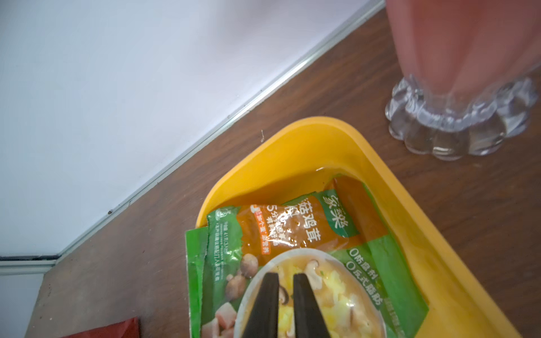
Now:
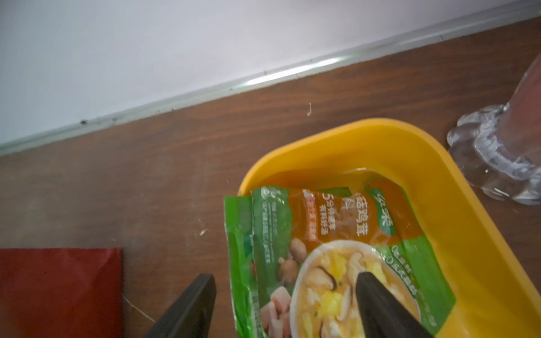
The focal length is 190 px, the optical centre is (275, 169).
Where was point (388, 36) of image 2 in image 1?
[315, 41]
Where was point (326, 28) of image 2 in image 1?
[257, 61]
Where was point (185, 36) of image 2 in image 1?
[150, 119]
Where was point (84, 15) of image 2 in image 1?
[77, 137]
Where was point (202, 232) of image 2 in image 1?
hidden
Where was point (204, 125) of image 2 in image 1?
[186, 182]
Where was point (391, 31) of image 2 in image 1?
[315, 36]
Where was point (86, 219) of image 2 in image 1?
[114, 297]
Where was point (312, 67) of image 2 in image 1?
[258, 97]
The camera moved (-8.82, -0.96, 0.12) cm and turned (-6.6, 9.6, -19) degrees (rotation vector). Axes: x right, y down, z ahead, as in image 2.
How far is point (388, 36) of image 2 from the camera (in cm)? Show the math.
Match in image 1: (315, 41)
Lens distortion: small, but non-square pixels can throw off triangulation
Estimated depth ≈ 27.0 cm
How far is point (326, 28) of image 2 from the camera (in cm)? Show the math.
Match in image 1: (257, 61)
Lens distortion: small, but non-square pixels can throw off triangulation
Estimated depth ≈ 26.3 cm
